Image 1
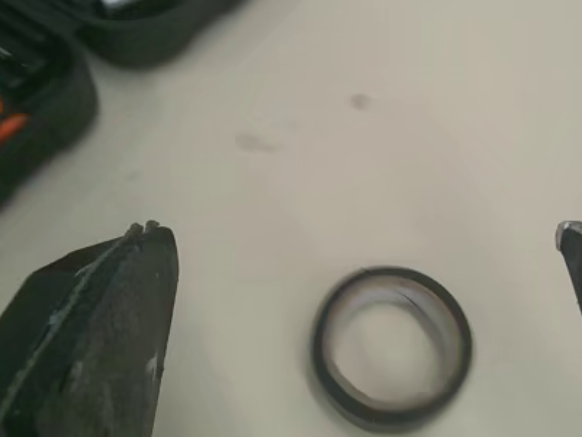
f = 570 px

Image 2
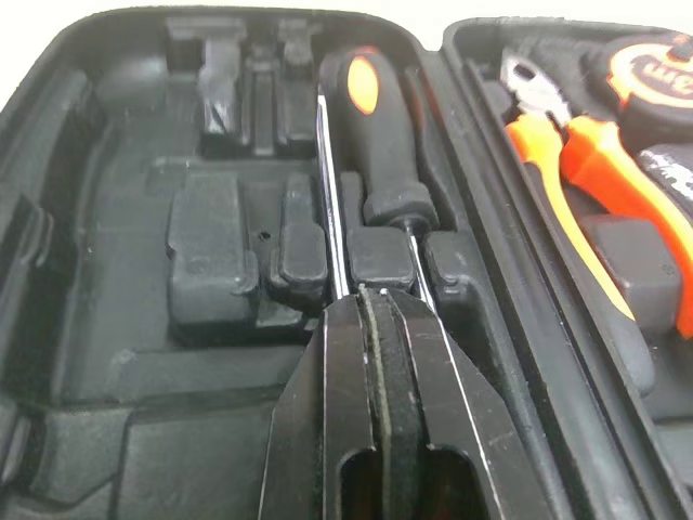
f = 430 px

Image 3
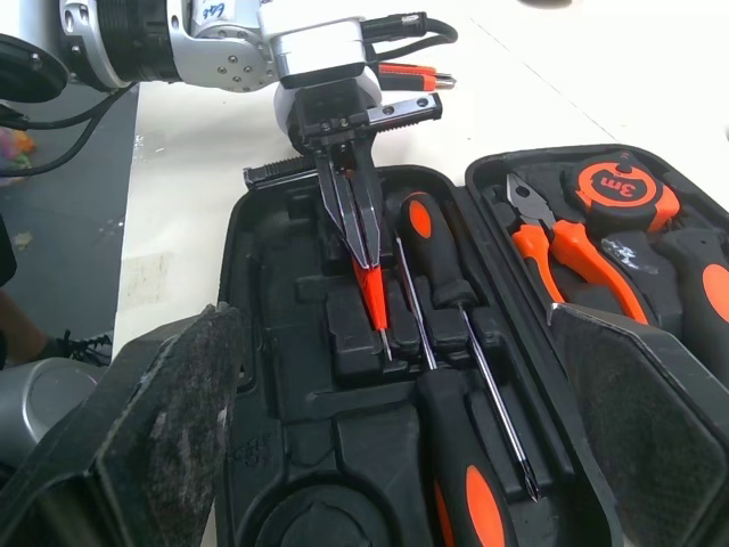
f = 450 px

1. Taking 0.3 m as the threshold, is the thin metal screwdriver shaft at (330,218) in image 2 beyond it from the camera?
Nope
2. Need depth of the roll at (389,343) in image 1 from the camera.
0.183 m
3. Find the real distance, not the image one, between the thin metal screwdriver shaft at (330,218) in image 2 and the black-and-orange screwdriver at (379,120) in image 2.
0.044 m
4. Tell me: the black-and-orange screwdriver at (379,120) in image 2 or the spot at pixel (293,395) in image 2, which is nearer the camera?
The spot at pixel (293,395) in image 2
